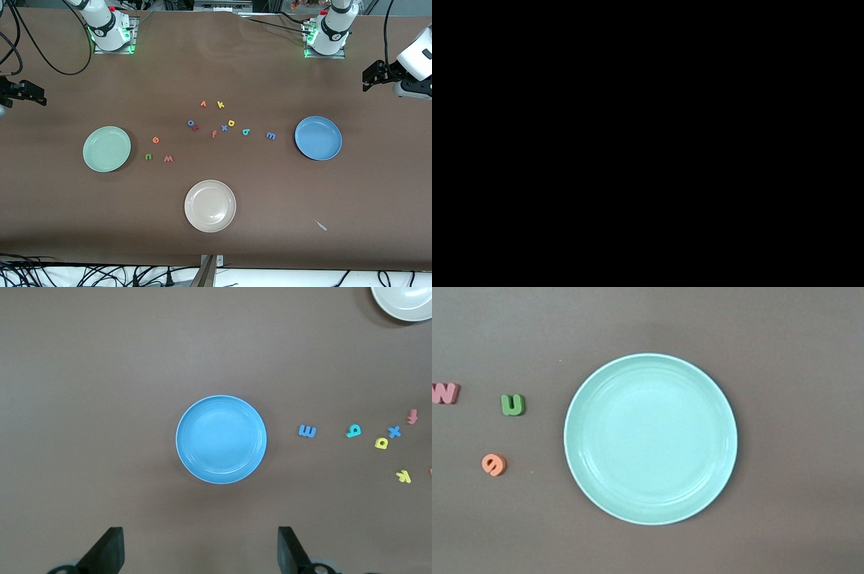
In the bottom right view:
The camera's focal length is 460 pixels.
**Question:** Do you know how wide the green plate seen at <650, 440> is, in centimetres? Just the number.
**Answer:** 20.0

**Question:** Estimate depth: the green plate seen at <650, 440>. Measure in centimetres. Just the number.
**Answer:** 54.2

